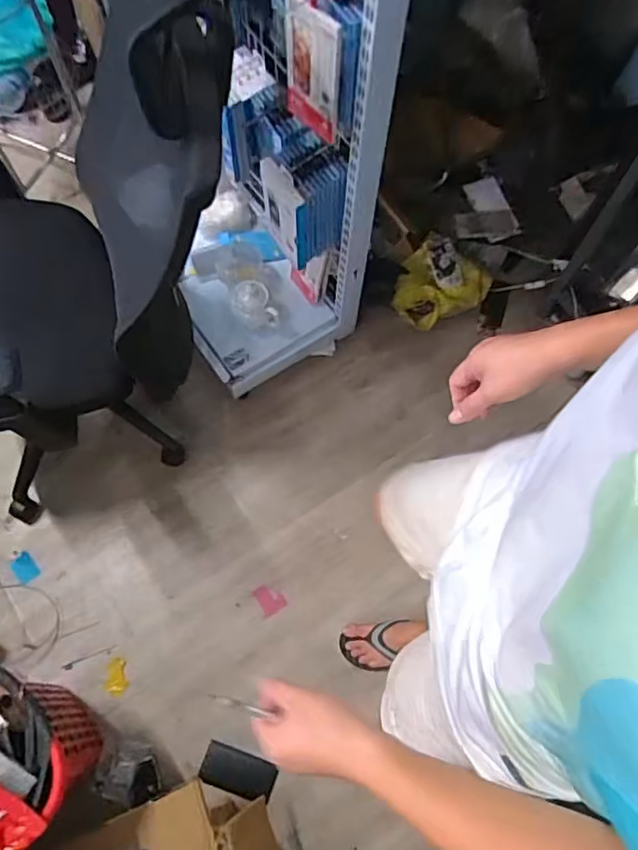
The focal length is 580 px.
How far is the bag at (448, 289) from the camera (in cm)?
163.4
